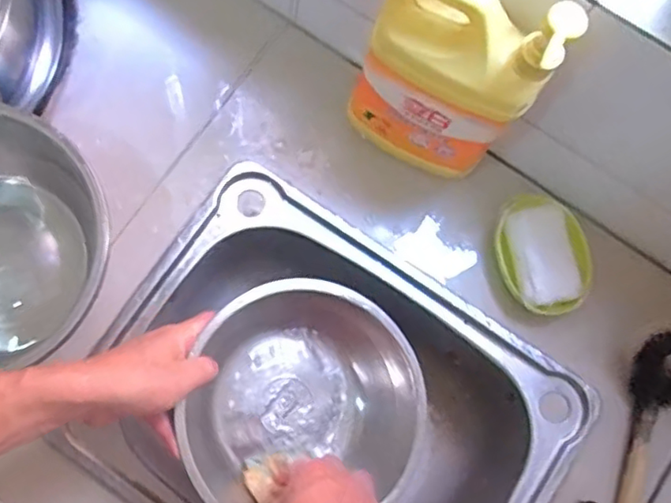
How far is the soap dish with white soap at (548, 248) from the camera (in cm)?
64.2
